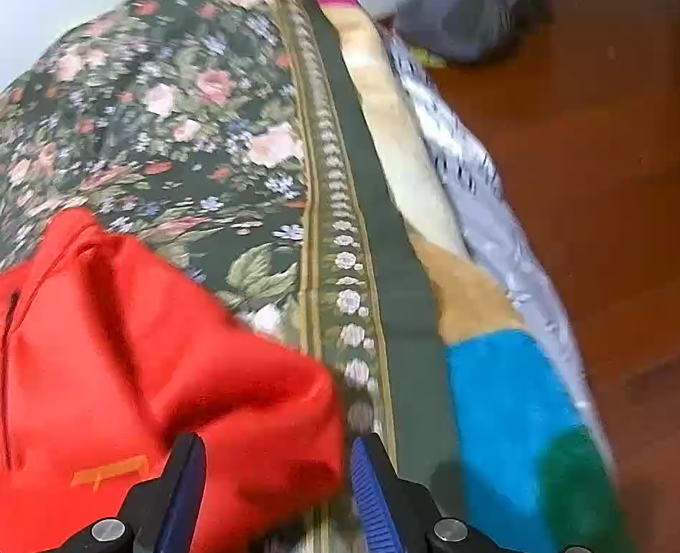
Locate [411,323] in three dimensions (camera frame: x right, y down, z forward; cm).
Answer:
(3.4, 2.1, 20.4)

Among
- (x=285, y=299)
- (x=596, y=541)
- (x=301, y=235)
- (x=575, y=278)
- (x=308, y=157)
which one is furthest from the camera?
(x=575, y=278)

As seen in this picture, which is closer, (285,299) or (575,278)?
(285,299)

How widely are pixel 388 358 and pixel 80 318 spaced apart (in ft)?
0.502

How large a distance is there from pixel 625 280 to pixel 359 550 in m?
0.751

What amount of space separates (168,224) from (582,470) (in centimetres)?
31.0

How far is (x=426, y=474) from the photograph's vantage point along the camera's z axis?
16.3 cm

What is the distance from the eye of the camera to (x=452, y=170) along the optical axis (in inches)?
17.45

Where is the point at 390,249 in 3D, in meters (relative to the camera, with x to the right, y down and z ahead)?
(0.028, -0.015, 0.245)

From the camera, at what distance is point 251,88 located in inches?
18.66

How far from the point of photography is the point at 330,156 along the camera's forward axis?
0.375 meters

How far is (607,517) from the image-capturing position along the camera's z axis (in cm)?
15.3

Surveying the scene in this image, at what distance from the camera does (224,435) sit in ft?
0.493

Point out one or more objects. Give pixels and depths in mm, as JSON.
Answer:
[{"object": "floral bedspread", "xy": [158, 100], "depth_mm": 483}]

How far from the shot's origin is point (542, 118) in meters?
0.925

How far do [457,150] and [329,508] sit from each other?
1.340 feet

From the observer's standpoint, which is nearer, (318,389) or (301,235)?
(318,389)

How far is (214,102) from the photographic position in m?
0.476
